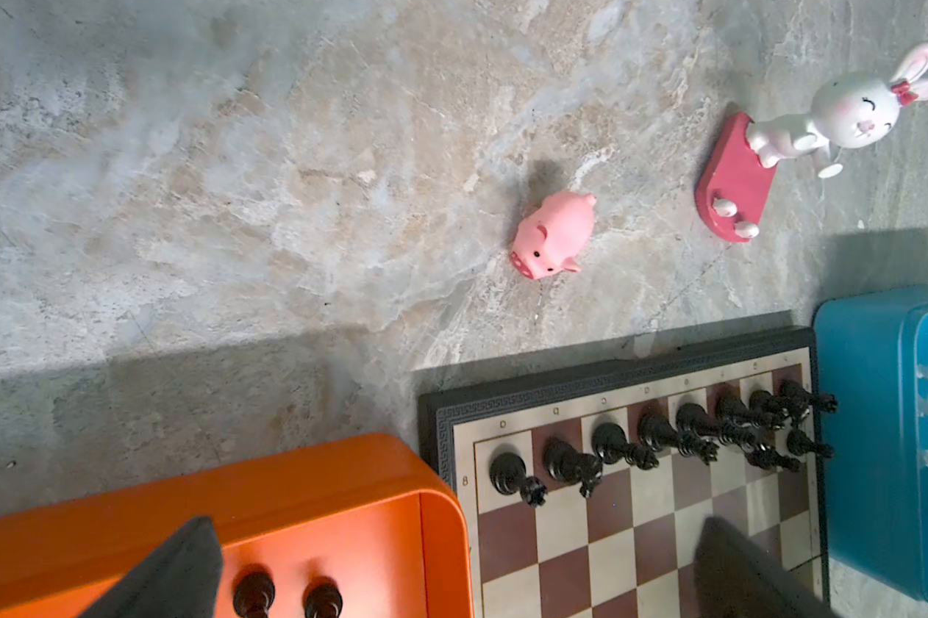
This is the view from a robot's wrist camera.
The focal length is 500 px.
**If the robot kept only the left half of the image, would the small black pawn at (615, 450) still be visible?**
No

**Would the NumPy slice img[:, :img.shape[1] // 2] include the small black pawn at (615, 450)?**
No

